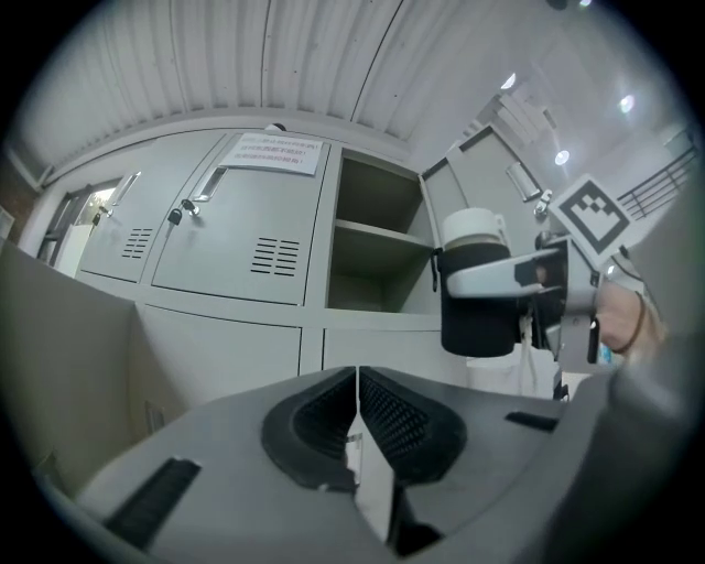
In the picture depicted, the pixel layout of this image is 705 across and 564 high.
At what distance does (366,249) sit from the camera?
44.6 centimetres

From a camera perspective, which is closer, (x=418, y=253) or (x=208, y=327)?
(x=208, y=327)

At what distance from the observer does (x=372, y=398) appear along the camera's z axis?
0.088m

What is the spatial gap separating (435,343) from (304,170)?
0.432 m

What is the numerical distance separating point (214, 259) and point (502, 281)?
1.133 feet

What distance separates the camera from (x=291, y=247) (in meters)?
0.250

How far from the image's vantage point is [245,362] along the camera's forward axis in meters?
0.183

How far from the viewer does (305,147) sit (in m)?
0.330

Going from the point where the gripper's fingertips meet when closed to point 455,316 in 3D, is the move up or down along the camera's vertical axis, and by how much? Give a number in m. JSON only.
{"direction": "up", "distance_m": 0.021}

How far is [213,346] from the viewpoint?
0.572 feet

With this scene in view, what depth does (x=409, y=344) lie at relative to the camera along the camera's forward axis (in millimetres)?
259

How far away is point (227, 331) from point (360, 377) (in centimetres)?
19.6

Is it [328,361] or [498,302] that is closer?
[498,302]

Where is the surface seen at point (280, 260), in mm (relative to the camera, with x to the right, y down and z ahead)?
(-114, -34, 239)

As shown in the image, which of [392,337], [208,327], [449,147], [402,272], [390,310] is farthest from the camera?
[449,147]

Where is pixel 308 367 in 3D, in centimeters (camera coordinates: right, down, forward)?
(-6.2, 11.4, 20.6)

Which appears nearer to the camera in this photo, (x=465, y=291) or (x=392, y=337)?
(x=465, y=291)

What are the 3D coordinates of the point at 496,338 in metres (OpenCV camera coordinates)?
(0.125, 0.049, 0.117)

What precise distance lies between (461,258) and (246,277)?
27.2cm

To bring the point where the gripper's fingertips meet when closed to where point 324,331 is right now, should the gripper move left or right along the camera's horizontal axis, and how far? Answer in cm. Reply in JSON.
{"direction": "left", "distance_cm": 5.1}

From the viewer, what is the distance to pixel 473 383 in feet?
0.938

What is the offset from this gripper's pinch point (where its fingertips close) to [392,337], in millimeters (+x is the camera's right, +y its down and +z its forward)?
(52, 34, 144)

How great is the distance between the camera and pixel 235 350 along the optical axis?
183 millimetres

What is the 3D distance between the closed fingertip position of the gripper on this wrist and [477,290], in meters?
0.104

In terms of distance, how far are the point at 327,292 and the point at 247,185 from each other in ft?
0.849

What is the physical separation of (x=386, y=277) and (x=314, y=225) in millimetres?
447

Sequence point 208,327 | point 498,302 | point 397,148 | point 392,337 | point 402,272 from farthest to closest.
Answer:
point 397,148 > point 402,272 > point 392,337 > point 208,327 > point 498,302
